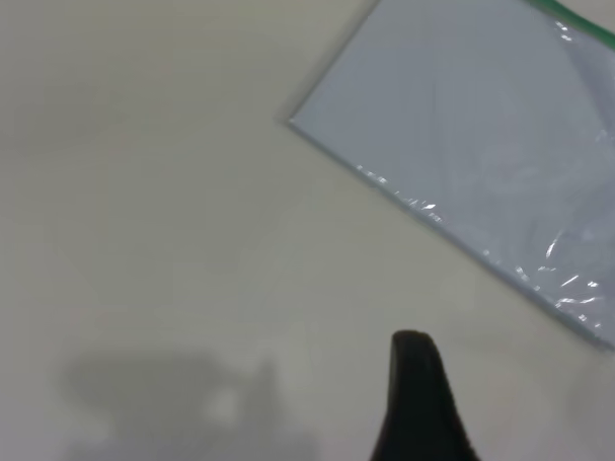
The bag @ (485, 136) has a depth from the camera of 52 cm.
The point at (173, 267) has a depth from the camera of 44 cm.
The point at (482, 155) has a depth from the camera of 51 cm.
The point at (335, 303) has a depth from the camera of 46 cm.
